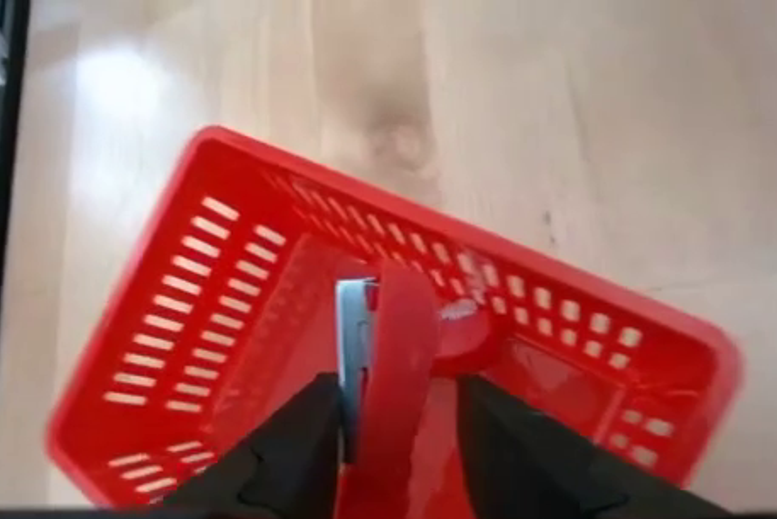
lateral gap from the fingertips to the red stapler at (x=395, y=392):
4 millimeters left
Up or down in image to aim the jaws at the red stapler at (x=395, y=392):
Up
